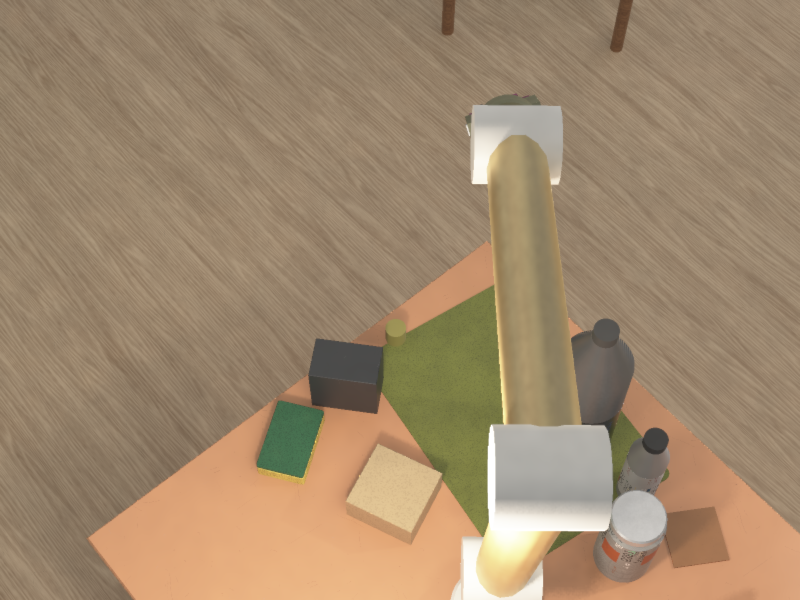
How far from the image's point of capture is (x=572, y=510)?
38.03 inches

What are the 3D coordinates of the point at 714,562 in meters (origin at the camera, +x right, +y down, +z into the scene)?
(0.401, 0.335, 1.644)

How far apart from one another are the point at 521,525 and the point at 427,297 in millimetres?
883

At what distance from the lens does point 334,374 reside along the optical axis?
1.677m

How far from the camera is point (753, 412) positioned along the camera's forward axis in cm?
242.8

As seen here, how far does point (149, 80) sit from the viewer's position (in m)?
2.836

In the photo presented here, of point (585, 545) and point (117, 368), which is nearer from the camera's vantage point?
point (585, 545)

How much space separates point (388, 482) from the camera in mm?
1648

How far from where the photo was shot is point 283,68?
2853 millimetres

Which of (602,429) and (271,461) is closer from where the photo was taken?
(602,429)

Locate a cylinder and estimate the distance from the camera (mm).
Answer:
(395, 332), 1780 mm

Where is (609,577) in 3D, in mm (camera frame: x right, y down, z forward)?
(264, 350, 1623)

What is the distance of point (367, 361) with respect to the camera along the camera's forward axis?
168.6 cm

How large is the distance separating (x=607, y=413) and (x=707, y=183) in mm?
1269

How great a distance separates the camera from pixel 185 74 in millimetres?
2844

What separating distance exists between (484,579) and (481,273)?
0.585 m

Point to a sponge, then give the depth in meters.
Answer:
(290, 442), 1.696 meters

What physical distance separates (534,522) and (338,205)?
5.726 feet

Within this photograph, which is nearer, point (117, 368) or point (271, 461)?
point (271, 461)
